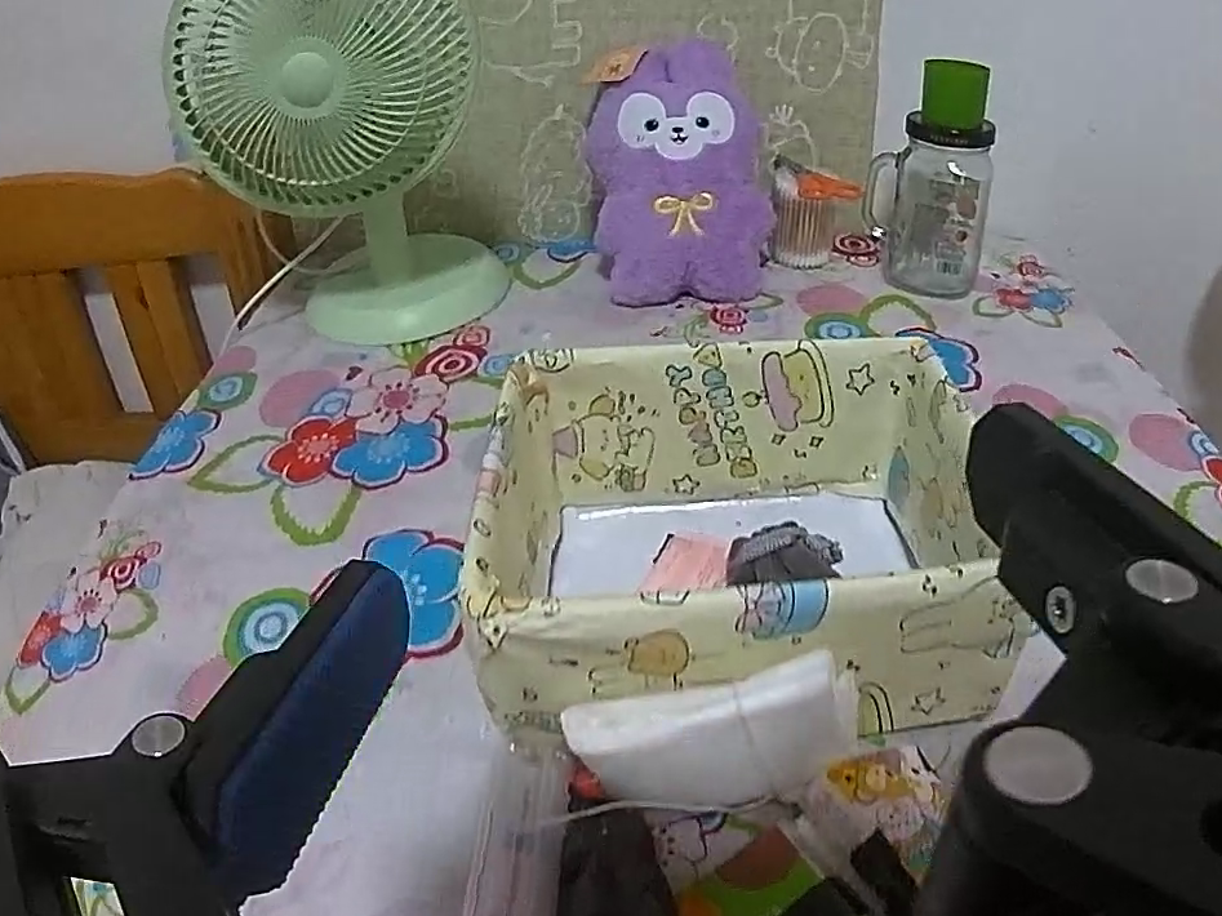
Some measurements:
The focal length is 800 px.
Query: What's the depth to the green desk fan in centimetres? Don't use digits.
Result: Forty-one centimetres.
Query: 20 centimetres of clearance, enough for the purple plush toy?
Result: Yes.
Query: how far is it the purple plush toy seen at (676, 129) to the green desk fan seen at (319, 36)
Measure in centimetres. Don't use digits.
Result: Twenty-nine centimetres.
